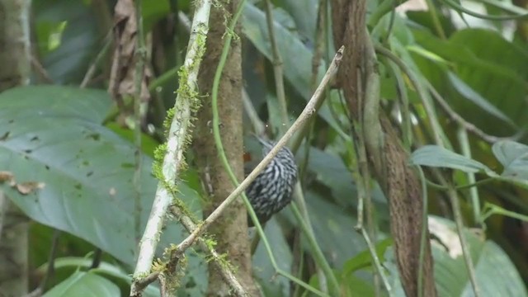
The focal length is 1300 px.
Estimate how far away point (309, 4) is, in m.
1.95
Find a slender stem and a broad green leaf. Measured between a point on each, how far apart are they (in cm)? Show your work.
Slender stem: pixel (272, 153), depth ~ 105.0 cm
Broad green leaf: pixel (446, 160), depth ~ 141.4 cm
Difference in the image plane ~ 19.3 cm
Depth difference = 141.4 - 105.0 = 36.4 cm
Straight-line distance = sqrt(difference in the image plane**2 + depth difference**2) = sqrt(19.3**2 + 36.4**2) = 41.2 cm
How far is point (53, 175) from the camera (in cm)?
153.3
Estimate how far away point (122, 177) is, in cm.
155.5
